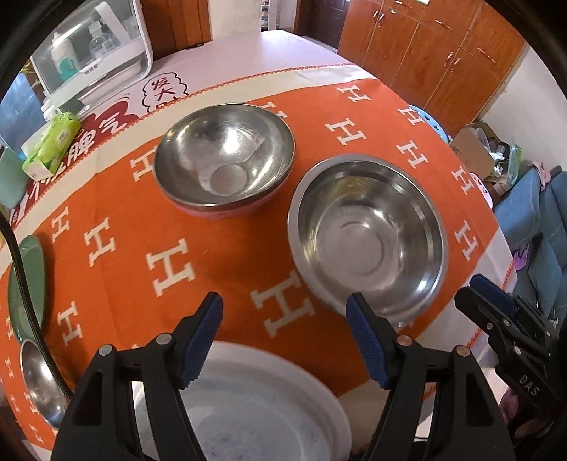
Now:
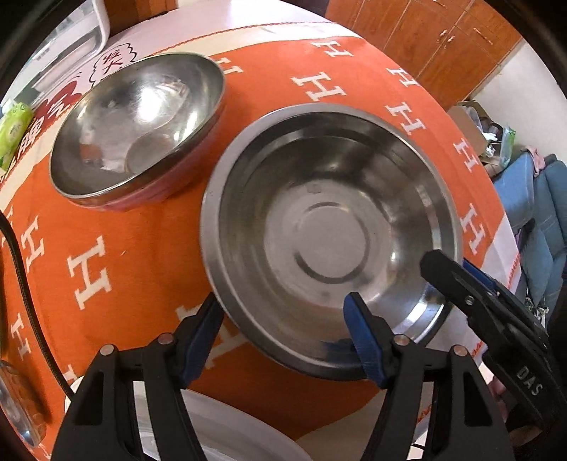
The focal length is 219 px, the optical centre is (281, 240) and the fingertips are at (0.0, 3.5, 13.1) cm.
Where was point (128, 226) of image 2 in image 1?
[211, 232]
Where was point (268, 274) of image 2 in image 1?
[319, 268]
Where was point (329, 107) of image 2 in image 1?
[357, 156]
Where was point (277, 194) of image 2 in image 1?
[322, 216]
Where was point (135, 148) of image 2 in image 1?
[218, 174]
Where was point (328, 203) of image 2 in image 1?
[355, 221]
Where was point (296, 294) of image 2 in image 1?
[335, 281]
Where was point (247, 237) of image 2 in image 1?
[306, 244]
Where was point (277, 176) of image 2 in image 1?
[322, 203]
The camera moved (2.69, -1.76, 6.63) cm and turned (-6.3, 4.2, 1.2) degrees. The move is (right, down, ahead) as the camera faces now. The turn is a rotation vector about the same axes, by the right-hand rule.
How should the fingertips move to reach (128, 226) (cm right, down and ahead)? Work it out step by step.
Same point in image 1: (211, 232)
Lens distortion: too large to triangulate
Depth ≈ 12.9 cm
Right of the camera ≈ -11.0 cm
Down from the camera ≈ -1.0 cm
Offset = (right, down, depth) - fingertips = (-11.0, -1.0, 12.9) - (0.0, 3.5, 13.1) = (-11.0, -4.5, -0.2) cm
Would the fingertips close on that exact spot? no
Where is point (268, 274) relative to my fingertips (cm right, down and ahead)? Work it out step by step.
Same point in image 1: (319, 268)
Lens distortion: small
With the camera's turn undone = (319, 268) rotated by (6.3, -4.2, -1.2) degrees = (303, 243)
Shift in x = 303 - 268 = 35 px
Pixels from centre = 303 - 281 = 22 px
Depth = (focal length × move right - pixels from centre × move ahead) / shift = (219 × 2.69 - 22 × 6.63) / 35 = (589.11 - 145.86) / 35 = 443.25 / 35 = 12.7 cm
Right of the camera = (x - centre x) × depth / focal length = (268 - 281) × 12.7 / 219 = -0.8 cm
Down from the camera = (y - centre y) × depth / focal length = (274 - 240) × 12.7 / 219 = 2.0 cm
Offset = (right, down, depth) - fingertips = (-0.8, 2.0, 12.7) - (0.0, 3.5, 13.1) = (-0.8, -1.5, -0.4) cm
Would the fingertips close on that exact spot? maybe
